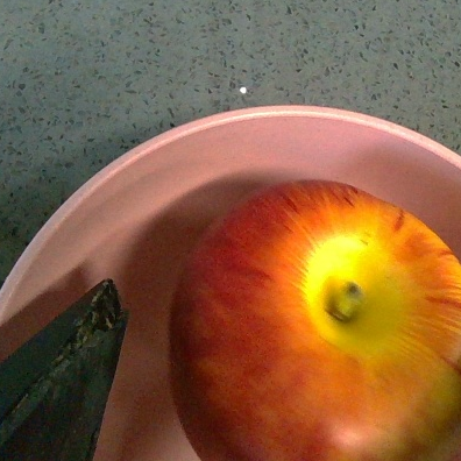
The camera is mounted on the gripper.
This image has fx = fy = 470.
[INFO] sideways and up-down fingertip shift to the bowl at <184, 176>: 2.9 cm to the left, then 1.3 cm up.
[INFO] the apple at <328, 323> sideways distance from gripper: 0.3 cm to the right.
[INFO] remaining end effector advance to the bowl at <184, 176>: 2.7 cm.
